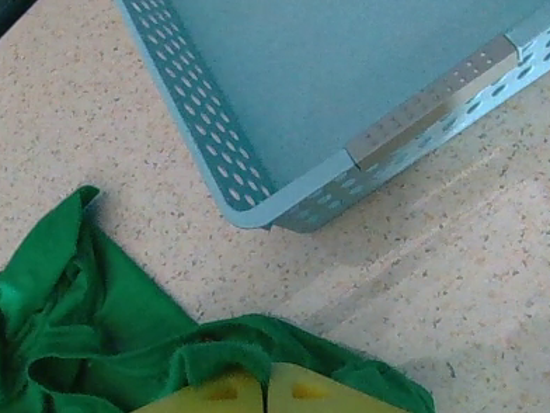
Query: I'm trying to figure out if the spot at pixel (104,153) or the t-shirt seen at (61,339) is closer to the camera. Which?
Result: The closer one is the t-shirt seen at (61,339).
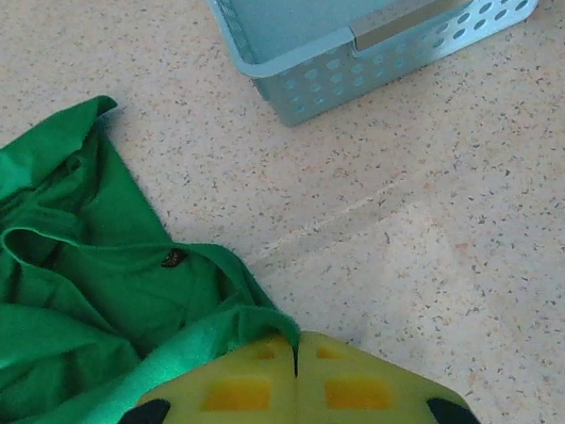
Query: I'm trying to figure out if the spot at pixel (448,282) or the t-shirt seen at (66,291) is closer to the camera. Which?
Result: The closer one is the spot at pixel (448,282).
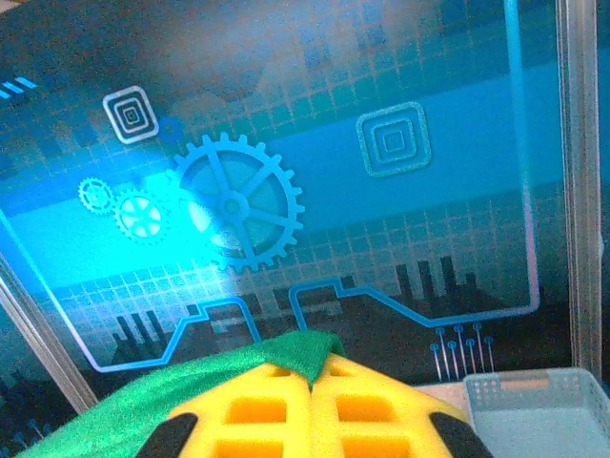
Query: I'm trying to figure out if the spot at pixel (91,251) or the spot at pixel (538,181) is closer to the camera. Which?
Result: The closer one is the spot at pixel (538,181).
